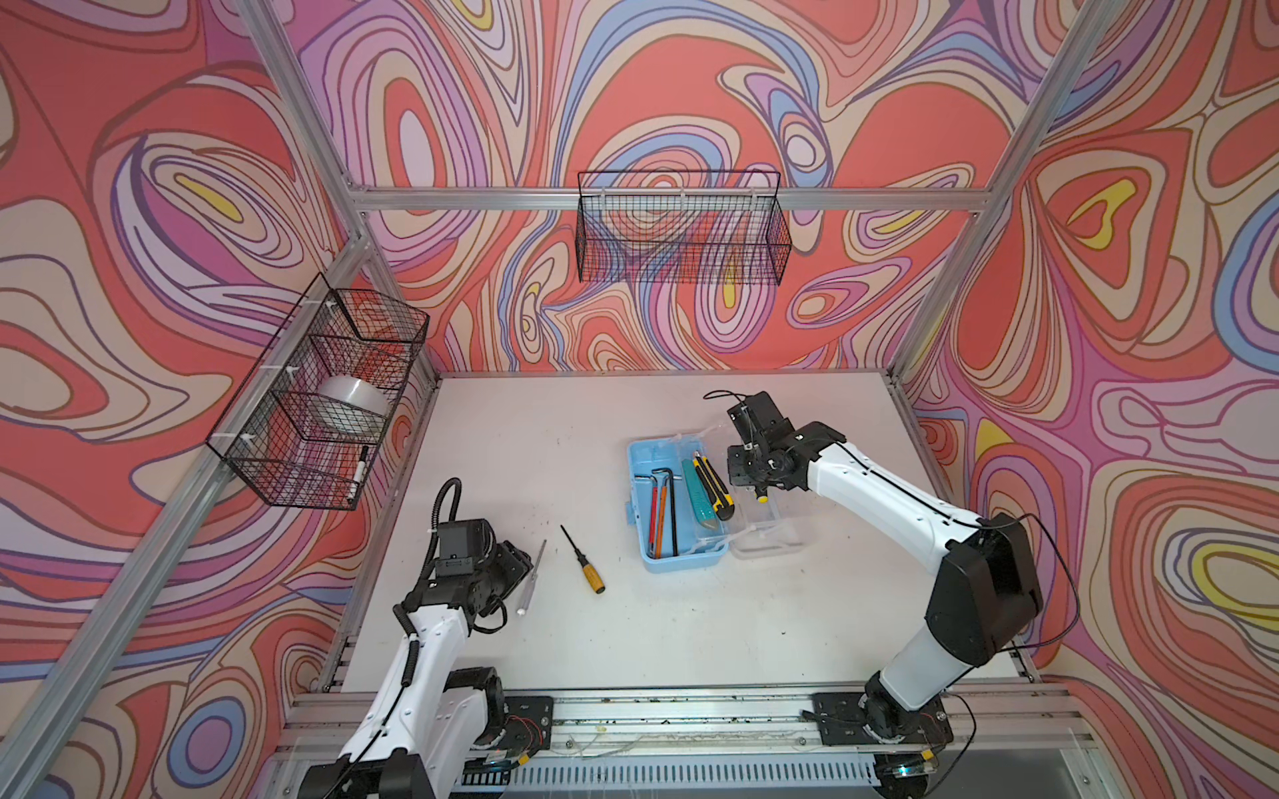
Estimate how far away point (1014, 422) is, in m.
0.881
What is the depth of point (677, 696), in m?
0.783
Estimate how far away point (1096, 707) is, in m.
0.725
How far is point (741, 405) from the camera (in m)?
0.697
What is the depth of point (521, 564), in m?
0.770
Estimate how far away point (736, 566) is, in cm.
91.3
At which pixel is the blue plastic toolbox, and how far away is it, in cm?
(680, 511), 99.5 cm
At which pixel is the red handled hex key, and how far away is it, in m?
(653, 501), 1.009 m
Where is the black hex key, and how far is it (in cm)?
(674, 514), 97.6 cm
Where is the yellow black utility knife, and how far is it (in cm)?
(723, 501), 90.0 cm
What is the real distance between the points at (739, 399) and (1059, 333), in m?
0.554
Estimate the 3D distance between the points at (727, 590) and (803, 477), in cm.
36.7
